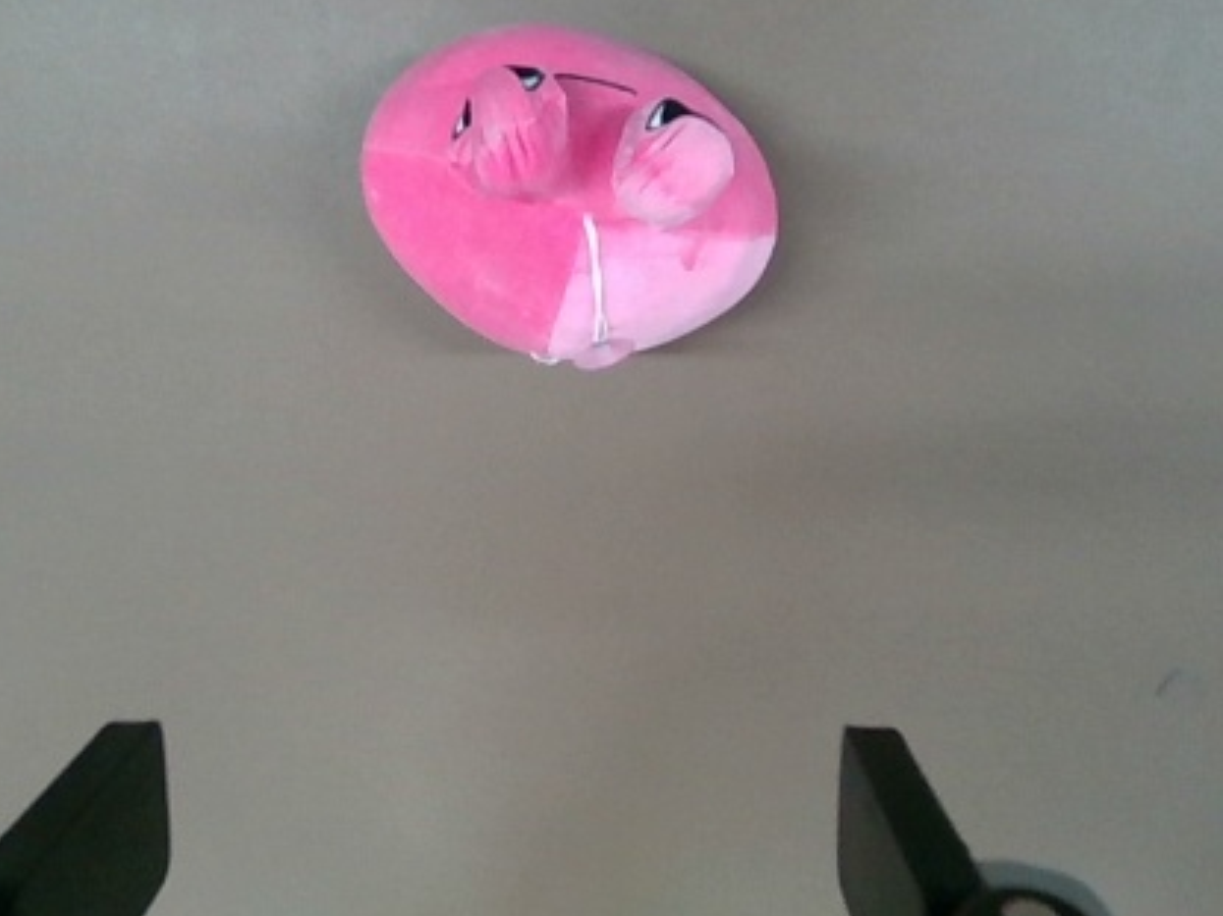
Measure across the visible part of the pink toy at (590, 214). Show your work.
True size: about 17.1 cm
Edge pixels: (430, 54), (699, 323)
Apparent size = sqrt((699 - 430)^2 + (323 - 54)^2) = 380 px
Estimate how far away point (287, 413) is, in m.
0.620
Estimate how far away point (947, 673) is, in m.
0.636
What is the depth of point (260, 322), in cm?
61.1
